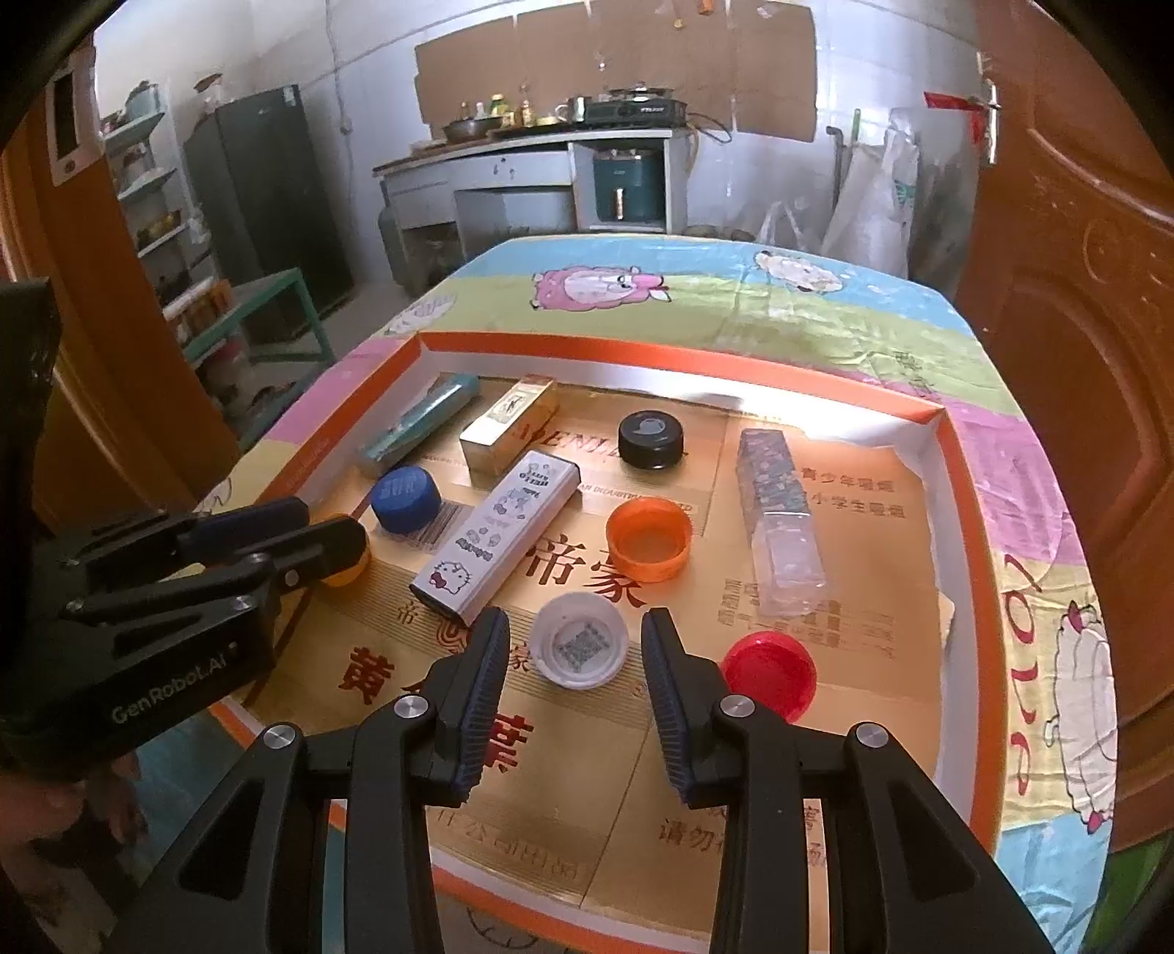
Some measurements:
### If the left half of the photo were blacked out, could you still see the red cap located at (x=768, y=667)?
yes

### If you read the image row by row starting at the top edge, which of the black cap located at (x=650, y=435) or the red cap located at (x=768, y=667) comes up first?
the black cap

